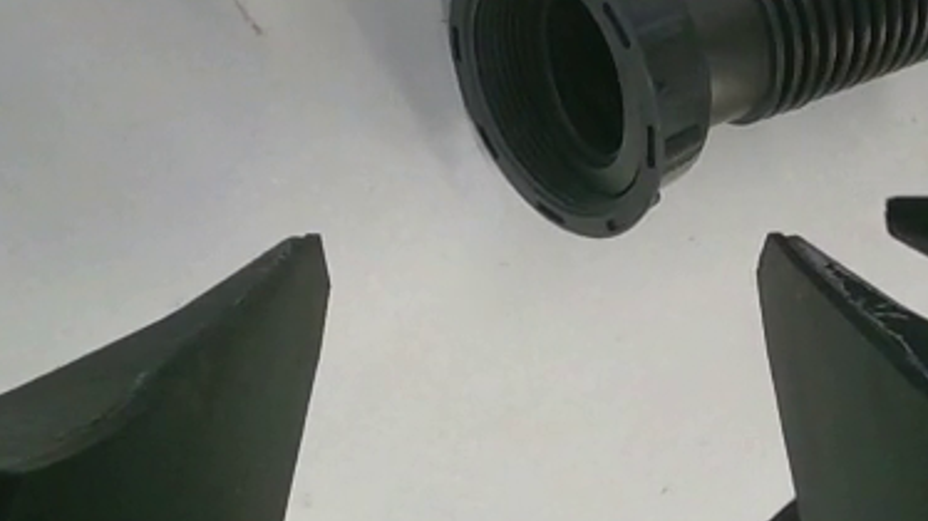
What's the spacing between the jaw tips and the black ribbed hose at x=733, y=23? In millimeters, please. about 78 mm
